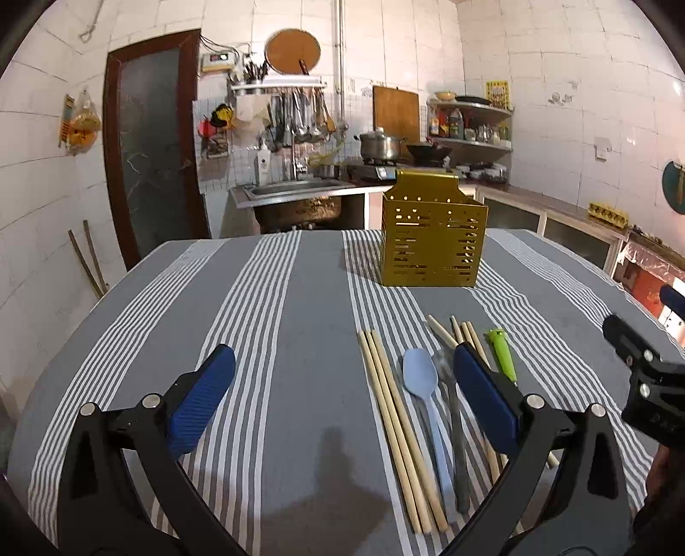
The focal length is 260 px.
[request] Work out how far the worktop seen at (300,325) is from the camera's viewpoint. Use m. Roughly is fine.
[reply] 0.3 meters
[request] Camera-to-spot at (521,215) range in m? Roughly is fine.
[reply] 1.4 meters
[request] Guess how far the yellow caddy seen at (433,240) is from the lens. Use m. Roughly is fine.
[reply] 0.4 meters
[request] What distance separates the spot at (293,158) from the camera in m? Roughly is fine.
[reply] 1.5 meters
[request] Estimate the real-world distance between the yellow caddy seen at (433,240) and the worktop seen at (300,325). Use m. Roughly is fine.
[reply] 0.2 meters
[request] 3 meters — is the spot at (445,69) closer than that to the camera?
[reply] Yep
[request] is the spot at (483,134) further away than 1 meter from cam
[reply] Yep
